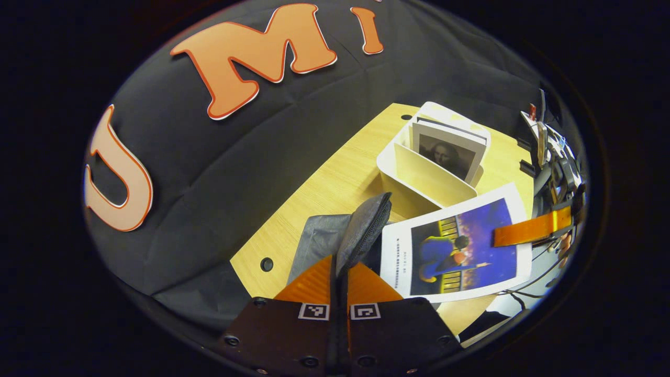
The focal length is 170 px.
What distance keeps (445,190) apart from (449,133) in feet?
0.553

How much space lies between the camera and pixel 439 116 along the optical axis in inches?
15.18

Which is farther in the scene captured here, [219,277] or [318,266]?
[219,277]

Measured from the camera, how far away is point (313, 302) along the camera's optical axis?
68 millimetres

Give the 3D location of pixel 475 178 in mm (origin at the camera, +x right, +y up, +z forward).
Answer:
(375, 38, 326)

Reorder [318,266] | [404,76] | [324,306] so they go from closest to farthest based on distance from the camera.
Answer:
[324,306], [318,266], [404,76]

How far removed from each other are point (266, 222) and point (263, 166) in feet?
0.870

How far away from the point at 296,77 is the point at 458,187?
0.496m

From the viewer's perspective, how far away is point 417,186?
1.422 ft

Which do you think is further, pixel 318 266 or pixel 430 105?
pixel 430 105

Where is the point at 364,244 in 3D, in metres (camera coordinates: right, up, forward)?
(0.022, -0.044, 0.115)

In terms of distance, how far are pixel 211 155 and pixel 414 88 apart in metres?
1.083

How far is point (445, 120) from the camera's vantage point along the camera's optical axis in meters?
0.386

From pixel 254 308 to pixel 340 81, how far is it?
59.0 cm

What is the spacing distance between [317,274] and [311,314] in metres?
0.045

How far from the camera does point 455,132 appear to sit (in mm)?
261

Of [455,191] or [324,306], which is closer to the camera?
[324,306]

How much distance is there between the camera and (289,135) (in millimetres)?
434

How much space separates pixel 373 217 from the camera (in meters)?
0.119

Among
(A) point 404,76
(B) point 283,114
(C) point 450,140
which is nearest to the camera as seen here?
(C) point 450,140

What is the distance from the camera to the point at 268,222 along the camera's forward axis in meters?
0.579

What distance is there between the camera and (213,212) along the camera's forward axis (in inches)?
14.75

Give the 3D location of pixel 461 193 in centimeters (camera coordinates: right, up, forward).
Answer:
(30.6, -0.7, 31.8)
